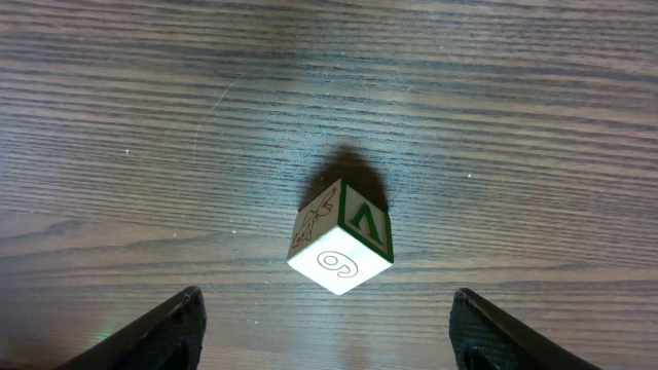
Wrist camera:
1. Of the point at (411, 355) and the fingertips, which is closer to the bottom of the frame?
the point at (411, 355)
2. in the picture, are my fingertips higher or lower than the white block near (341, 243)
lower
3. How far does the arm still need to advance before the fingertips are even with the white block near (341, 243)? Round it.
roughly 3 cm
